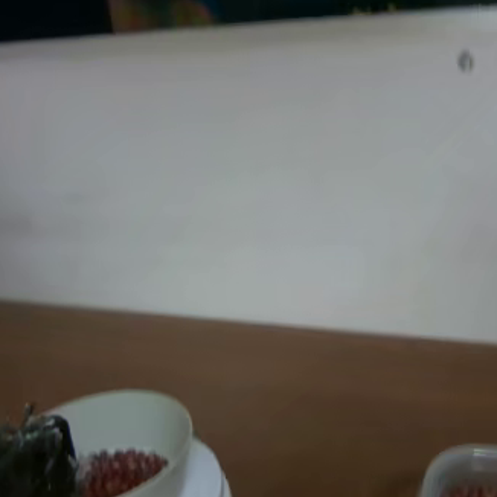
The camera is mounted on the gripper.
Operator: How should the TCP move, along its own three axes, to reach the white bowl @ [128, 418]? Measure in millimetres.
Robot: Move the gripper 144 millimetres to the left, 187 millimetres down and 216 millimetres forward.
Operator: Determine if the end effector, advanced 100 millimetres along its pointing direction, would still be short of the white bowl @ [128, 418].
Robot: Yes.
